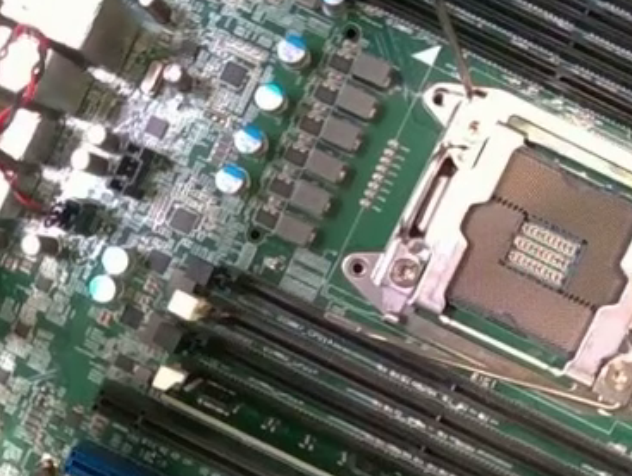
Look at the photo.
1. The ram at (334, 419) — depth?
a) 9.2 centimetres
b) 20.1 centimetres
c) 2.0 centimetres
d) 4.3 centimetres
b
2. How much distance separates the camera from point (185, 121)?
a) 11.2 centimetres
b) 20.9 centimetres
b
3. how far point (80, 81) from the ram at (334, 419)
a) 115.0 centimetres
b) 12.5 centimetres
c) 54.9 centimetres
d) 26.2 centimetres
b
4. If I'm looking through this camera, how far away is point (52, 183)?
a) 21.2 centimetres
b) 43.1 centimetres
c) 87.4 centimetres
a
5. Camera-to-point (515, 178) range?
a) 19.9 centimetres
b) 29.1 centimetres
a
